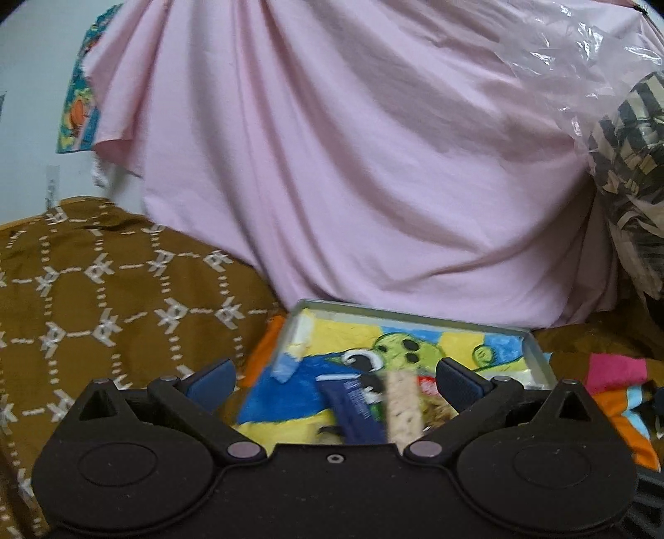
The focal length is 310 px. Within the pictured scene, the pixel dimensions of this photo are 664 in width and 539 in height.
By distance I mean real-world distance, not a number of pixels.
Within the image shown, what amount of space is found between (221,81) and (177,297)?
0.302m

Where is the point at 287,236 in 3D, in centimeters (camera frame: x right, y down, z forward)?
(-6.7, -6.9, 42.6)

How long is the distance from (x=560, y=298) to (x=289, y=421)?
0.467 meters

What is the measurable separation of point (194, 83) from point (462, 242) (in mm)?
462

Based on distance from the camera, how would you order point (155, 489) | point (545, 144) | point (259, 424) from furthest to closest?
point (545, 144) → point (259, 424) → point (155, 489)

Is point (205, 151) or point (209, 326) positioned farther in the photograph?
point (205, 151)

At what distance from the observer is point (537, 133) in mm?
383

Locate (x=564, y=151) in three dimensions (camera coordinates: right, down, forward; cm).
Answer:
(39.9, -23.5, 39.4)

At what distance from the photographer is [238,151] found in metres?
0.371

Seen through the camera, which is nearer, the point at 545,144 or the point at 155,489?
the point at 155,489

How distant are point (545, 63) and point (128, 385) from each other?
0.655 m

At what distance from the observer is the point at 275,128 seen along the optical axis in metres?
0.394

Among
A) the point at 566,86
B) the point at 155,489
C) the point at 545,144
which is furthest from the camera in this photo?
the point at 545,144

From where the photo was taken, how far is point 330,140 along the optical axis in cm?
40.9

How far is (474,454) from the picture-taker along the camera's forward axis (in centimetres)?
5.3

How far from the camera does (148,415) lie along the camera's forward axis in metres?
0.076

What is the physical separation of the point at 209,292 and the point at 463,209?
35.6 cm

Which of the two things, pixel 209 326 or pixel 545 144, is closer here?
pixel 209 326

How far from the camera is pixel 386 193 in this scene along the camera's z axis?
411mm

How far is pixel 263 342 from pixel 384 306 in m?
0.176

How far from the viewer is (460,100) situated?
1.214ft

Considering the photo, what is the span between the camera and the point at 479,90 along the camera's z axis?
0.377 meters

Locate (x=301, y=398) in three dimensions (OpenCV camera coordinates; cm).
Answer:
(-3.8, 12.3, 32.6)
